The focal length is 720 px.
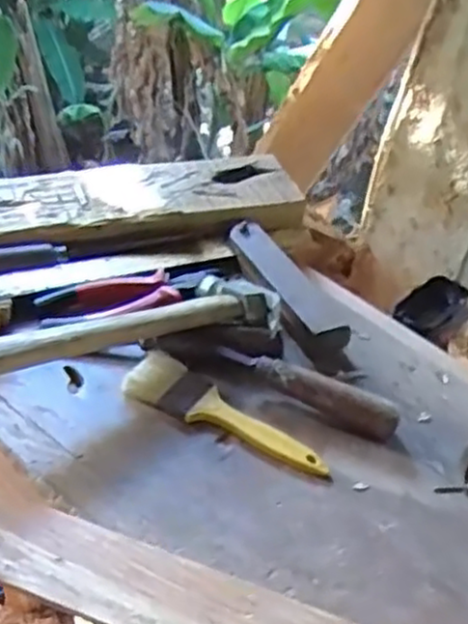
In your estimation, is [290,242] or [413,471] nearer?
[413,471]

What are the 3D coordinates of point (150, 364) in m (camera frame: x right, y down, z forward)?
(-0.072, 0.045, 0.616)

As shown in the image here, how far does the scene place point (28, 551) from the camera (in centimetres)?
46.8

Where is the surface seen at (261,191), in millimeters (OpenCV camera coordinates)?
(30, -134, 823)

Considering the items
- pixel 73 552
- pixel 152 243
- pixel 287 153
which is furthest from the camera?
pixel 287 153

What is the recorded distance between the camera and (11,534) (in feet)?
1.55

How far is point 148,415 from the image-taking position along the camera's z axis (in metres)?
0.58

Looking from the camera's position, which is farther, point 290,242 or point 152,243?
point 290,242

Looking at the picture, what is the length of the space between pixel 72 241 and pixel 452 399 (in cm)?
39.1

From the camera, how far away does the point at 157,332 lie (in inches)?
23.57

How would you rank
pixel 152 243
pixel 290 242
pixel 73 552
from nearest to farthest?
1. pixel 73 552
2. pixel 152 243
3. pixel 290 242

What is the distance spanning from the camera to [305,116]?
43.74 inches

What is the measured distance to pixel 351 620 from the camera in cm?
45.5

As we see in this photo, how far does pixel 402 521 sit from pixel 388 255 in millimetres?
515

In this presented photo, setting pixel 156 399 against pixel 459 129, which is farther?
pixel 459 129

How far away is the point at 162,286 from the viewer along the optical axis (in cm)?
68.8

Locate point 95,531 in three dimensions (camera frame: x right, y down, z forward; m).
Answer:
(-0.095, 0.150, 0.482)

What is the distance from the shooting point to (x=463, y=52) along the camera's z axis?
31.99 inches

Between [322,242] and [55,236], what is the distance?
385 millimetres

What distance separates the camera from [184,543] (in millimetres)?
495

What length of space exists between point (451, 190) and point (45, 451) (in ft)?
1.89

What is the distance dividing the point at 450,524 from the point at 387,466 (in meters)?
0.07

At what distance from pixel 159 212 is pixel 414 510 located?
0.40 meters
